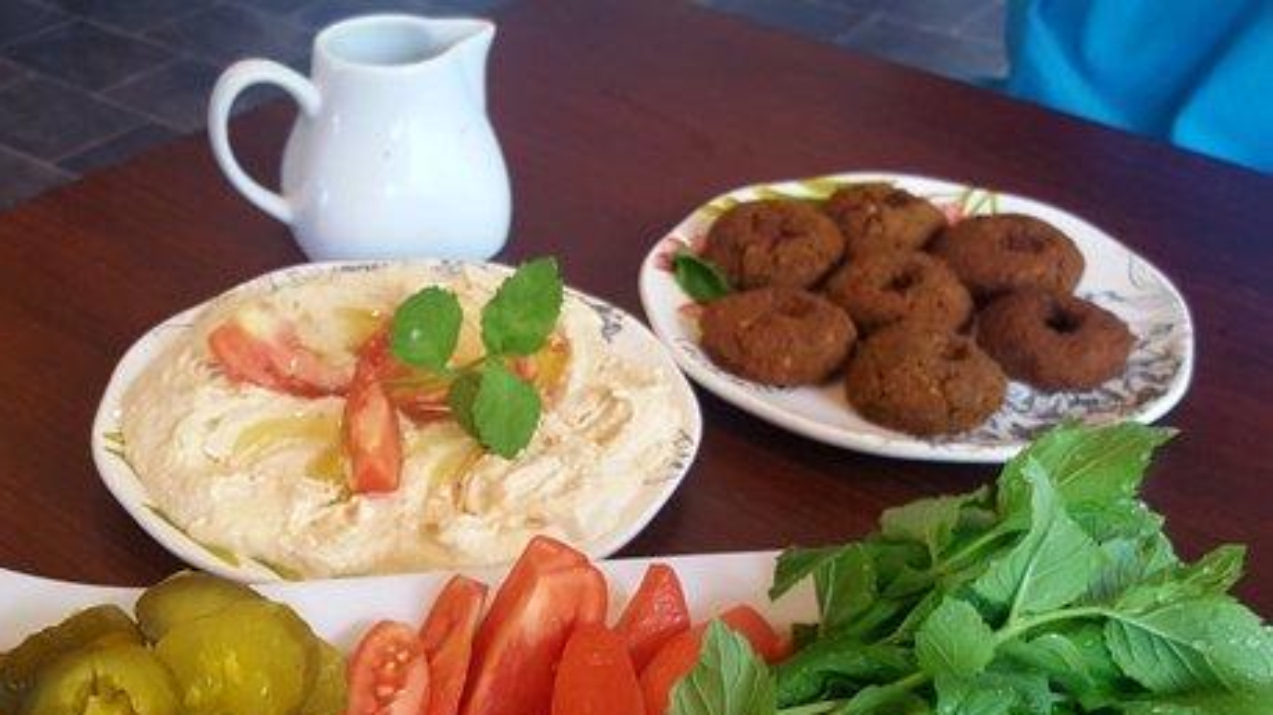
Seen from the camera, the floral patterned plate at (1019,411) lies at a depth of 70.6 cm.
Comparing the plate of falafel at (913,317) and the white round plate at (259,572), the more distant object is the plate of falafel.
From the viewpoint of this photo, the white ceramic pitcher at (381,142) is 71.4 cm away.
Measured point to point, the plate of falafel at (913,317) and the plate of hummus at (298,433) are 20.0 cm apart.
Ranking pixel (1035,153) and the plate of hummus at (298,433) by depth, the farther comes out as pixel (1035,153).
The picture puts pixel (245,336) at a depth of 67.4 cm.
